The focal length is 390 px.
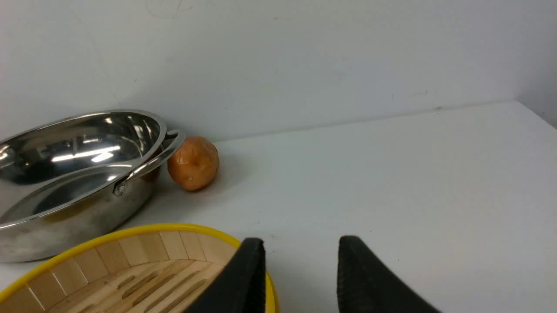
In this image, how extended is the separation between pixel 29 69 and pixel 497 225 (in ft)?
2.108

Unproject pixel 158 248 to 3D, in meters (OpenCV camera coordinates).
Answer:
(-0.117, 0.078, 0.362)

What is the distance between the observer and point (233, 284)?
87mm

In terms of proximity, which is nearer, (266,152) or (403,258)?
(403,258)

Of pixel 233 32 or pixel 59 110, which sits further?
pixel 59 110

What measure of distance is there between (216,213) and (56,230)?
6.38 inches

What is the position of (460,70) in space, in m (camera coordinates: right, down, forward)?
(0.244, -0.132, 0.560)

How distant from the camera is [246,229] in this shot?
0.421 m

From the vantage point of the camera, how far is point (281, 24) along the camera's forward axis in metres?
0.534

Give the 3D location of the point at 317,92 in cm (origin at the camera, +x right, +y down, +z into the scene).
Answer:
(4.6, -10.7, 58.9)

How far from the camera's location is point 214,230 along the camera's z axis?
0.335 meters

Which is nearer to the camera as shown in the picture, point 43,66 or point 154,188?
point 154,188

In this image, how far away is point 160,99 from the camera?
60.7 centimetres

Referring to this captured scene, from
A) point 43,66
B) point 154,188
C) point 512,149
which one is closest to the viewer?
point 512,149

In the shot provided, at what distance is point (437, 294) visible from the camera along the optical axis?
12.15 inches

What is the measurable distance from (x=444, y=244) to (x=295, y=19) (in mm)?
343

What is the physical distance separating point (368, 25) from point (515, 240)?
32.5cm

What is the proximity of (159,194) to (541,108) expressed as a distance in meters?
0.562

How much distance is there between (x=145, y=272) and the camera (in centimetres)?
36.2

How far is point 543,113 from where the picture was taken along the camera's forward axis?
59.3 centimetres

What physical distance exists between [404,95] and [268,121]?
0.687ft

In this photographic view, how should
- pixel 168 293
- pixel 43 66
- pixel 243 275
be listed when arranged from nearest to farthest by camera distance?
pixel 243 275 < pixel 168 293 < pixel 43 66

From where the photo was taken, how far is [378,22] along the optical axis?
20.75 inches
